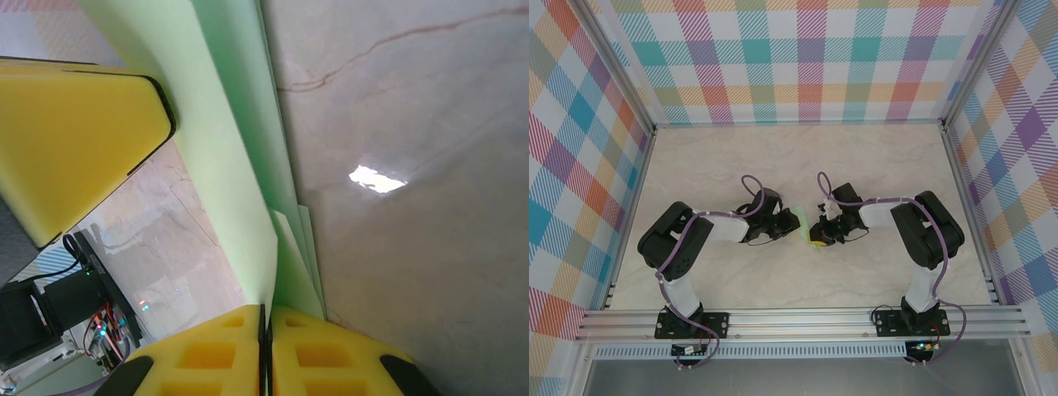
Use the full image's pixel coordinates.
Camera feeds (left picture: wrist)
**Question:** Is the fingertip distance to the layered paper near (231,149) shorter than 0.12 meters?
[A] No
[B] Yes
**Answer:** [B]

